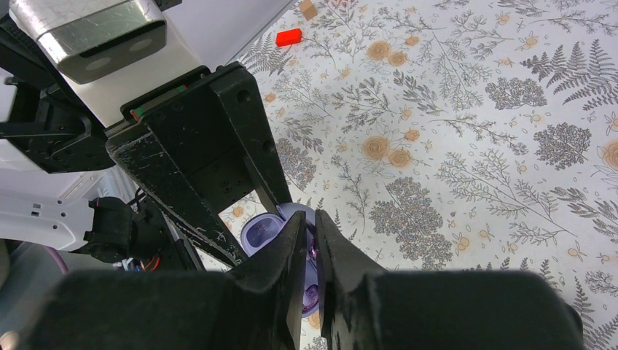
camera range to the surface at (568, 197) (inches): 14.3
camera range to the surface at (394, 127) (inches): 18.7
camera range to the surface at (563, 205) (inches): 14.2
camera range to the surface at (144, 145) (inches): 5.7
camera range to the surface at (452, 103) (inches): 17.9
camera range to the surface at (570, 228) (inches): 13.9
